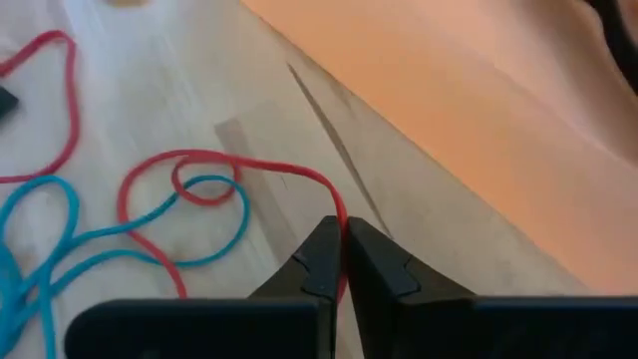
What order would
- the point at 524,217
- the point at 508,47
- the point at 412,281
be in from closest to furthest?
the point at 412,281 → the point at 524,217 → the point at 508,47

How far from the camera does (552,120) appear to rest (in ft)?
0.456

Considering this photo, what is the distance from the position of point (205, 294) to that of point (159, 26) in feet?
0.435

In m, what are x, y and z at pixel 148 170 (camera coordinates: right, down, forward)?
(-0.074, -0.004, 0.142)

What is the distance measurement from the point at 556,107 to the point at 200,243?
162 mm

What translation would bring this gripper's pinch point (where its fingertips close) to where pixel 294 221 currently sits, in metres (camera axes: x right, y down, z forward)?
(-0.020, -0.001, 0.023)

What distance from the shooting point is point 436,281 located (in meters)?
0.065

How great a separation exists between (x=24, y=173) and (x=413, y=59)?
18.3cm

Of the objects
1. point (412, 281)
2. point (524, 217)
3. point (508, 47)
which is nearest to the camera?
point (412, 281)

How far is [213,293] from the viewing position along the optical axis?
126 mm

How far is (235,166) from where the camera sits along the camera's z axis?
140mm

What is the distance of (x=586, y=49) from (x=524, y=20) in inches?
1.18

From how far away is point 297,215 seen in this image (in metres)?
0.133

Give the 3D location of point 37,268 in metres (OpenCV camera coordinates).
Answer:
(-0.113, 0.037, 0.130)

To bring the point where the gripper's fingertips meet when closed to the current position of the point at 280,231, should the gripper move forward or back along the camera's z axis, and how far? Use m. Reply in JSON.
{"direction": "forward", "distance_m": 0.023}

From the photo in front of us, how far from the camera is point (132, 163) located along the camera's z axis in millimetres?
143

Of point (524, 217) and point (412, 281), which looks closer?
point (412, 281)

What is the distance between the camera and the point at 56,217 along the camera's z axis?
0.450 ft

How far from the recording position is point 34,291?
129mm

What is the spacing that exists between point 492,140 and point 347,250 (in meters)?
0.086

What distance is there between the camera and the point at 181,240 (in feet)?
0.434

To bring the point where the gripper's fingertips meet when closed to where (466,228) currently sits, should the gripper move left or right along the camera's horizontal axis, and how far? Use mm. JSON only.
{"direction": "right", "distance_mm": 48}

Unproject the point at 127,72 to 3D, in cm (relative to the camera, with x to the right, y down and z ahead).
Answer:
(-9.2, -5.1, 15.6)

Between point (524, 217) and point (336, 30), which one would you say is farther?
point (336, 30)

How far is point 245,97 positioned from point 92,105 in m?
0.073

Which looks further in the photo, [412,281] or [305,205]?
[305,205]

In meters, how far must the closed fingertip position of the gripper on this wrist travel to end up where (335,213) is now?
0.024
